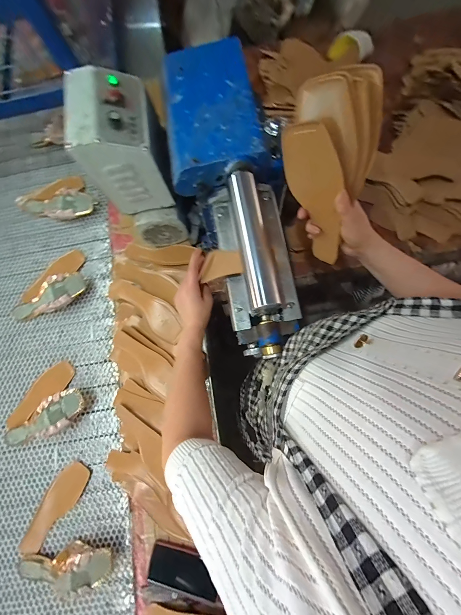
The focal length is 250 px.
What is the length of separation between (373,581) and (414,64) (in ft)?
3.884

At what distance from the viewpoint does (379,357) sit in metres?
0.228

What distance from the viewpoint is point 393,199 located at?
0.704 m

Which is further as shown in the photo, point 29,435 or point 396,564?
point 29,435

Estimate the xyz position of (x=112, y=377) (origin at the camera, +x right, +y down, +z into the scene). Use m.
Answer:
(-0.332, 0.196, 0.713)

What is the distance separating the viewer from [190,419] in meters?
0.370

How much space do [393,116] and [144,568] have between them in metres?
1.340

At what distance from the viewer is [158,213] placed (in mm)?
627

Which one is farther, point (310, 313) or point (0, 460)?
point (310, 313)

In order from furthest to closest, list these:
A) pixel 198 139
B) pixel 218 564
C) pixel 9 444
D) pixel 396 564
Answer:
pixel 9 444, pixel 198 139, pixel 218 564, pixel 396 564

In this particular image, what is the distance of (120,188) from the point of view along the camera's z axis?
53.5 cm

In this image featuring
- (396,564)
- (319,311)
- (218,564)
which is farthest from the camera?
(319,311)

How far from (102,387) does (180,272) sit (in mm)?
388

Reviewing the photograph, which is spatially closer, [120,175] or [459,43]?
[120,175]

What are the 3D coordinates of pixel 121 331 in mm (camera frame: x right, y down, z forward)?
(-275, 61, 639)

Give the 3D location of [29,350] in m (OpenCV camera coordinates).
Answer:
(-0.587, 0.125, 0.738)

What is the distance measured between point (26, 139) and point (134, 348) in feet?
2.780

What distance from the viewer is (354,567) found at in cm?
13.4

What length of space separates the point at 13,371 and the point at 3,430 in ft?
0.515

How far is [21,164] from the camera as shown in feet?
2.820

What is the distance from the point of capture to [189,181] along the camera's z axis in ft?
1.549

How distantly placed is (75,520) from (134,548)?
0.554 ft

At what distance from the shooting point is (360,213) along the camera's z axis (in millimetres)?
379
